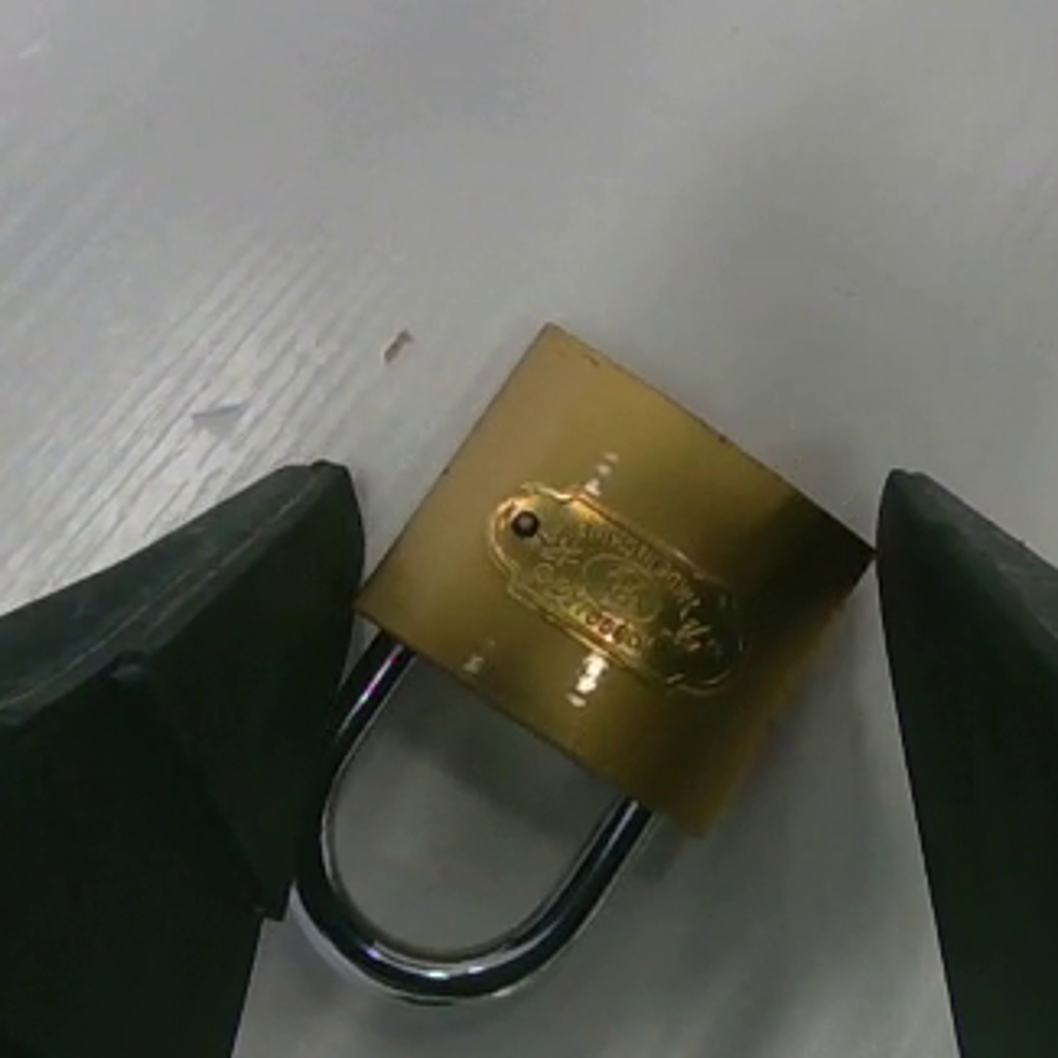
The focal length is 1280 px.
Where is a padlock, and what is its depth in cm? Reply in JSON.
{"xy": [607, 568], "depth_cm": 13.4}
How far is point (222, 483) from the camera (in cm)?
15.1
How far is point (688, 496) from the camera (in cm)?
13.6
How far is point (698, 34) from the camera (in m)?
0.169
